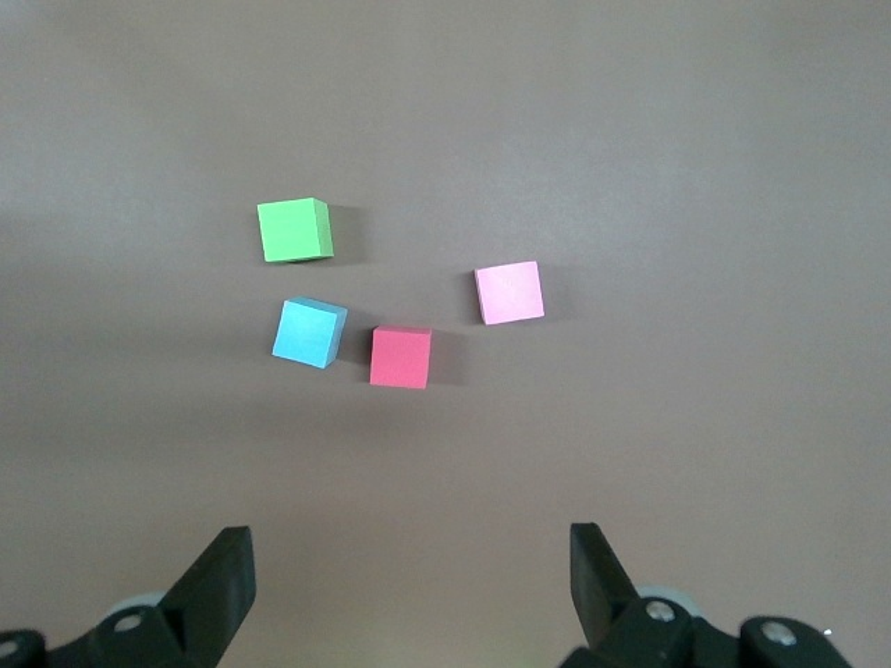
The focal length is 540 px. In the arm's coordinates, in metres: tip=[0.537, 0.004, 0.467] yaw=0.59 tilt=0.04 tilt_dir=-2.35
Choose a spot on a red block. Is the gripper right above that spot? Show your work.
Red block: pixel (400, 348)
Spot straight below the gripper: (451, 337)
Offset right in the image ≈ -0.053 m
Offset up in the image ≈ -0.004 m
Image right, in the arm's axes = (cos(yaw), sin(yaw)) = (cos(0.59), sin(0.59)) = (0.831, 0.556)
Image up, in the arm's axes = (-sin(yaw), cos(yaw)) = (-0.556, 0.831)
Move = offset right · image right + offset up · image up = -0.053 · (0.831, 0.556) + (-0.004) · (-0.556, 0.831) = (-0.042, -0.033) m
New position = tip + move = (0.537, 0.004) + (-0.042, -0.033) = (0.495, -0.029) m
Distance to move = √((-0.042)² + (-0.033)²) = 0.053 m
Lined up (within 0.02 m)? 0.053 ≥ 0.02, so no
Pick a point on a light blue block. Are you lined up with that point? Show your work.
Light blue block: pixel (311, 327)
Spot straight below the gripper: (451, 337)
Offset right in the image ≈ -0.147 m
Offset up in the image ≈ 0.019 m
Image right, in the arm's axes = (cos(yaw), sin(yaw)) = (cos(0.59), sin(0.59)) = (0.831, 0.556)
Image up, in the arm's axes = (-sin(yaw), cos(yaw)) = (-0.556, 0.831)
Move = offset right · image right + offset up · image up = -0.147 · (0.831, 0.556) + 0.019 · (-0.556, 0.831) = (-0.133, -0.066) m
New position = tip + move = (0.537, 0.004) + (-0.133, -0.066) = (0.404, -0.062) m
Distance to move = √((-0.133)² + (-0.066)²) = 0.148 m
Lined up (within 0.02 m)? 0.148 ≥ 0.02, so no
